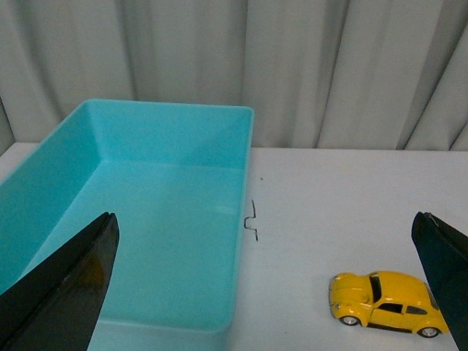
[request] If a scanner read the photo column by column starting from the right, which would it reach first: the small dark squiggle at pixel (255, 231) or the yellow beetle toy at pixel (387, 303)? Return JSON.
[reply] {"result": "the yellow beetle toy"}
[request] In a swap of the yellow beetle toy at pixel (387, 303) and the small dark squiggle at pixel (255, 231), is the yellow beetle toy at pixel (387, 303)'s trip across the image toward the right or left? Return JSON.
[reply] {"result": "left"}
